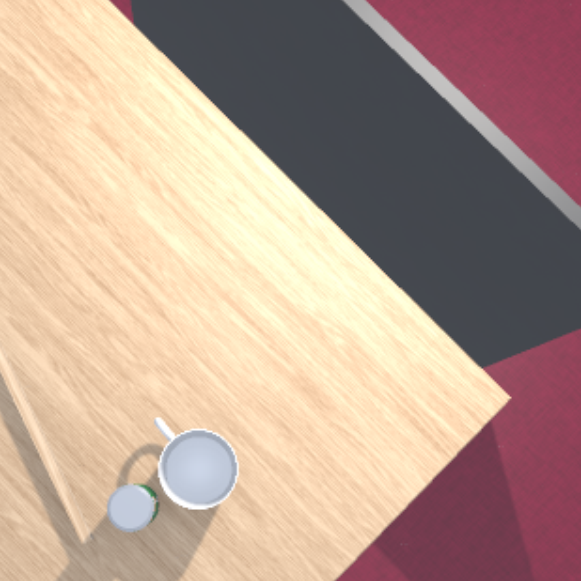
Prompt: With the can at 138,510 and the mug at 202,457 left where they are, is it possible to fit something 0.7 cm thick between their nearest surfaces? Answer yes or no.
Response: yes

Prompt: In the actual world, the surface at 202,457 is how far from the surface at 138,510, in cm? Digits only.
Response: 15.8

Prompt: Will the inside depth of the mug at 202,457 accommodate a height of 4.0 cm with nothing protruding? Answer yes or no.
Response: yes

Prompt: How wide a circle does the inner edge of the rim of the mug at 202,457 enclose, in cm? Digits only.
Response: 9.1

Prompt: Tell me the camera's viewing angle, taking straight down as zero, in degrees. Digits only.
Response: 13

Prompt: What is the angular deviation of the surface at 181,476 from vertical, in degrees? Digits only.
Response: 89

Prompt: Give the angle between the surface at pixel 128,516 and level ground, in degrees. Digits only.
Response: 1

